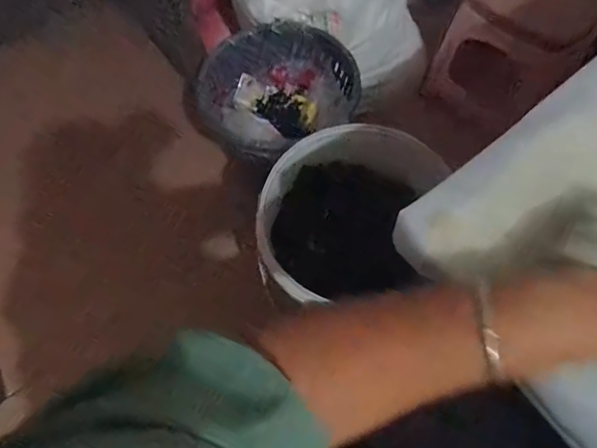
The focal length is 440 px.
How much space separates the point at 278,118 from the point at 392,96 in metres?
0.293

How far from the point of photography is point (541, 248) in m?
0.273

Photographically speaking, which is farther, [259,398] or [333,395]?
[333,395]

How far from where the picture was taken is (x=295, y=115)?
34.09 inches

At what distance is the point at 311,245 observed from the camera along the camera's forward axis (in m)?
0.754

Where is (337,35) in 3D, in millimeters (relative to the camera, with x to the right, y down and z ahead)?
(73, -349, 809)

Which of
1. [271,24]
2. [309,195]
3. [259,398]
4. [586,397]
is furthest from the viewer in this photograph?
[271,24]

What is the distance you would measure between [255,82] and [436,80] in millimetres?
411

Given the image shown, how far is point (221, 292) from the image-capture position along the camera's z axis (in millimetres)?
958

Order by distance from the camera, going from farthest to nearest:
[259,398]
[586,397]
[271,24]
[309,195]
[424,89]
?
[424,89] > [271,24] > [309,195] > [586,397] > [259,398]

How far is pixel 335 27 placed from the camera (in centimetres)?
80.2

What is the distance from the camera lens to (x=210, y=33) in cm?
101.9

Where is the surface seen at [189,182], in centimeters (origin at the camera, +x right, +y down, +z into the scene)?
(-24.3, -9.2, 100.6)

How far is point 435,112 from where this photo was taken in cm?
100.8

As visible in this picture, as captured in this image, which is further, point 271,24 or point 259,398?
point 271,24

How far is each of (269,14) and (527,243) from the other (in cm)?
68.4

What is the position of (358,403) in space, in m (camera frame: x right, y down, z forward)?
(0.037, 0.111, 0.269)

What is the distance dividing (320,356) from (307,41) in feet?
2.288

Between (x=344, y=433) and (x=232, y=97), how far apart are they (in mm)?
714

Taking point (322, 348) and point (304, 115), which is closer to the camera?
point (322, 348)

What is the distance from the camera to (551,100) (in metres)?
0.362

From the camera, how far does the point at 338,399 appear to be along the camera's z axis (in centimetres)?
26.8

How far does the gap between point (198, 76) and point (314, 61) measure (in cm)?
21.6
